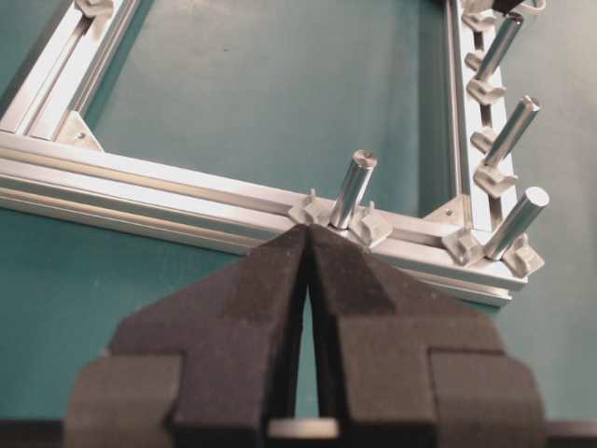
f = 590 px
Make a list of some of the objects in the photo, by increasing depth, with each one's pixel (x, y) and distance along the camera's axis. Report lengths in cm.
silver metal rod: [363, 162], 28.4 cm
silver metal rod: [534, 200], 29.0 cm
aluminum profile frame: [39, 175], 31.0 cm
silver metal rod: [528, 107], 33.1 cm
silver metal rod: [512, 22], 38.4 cm

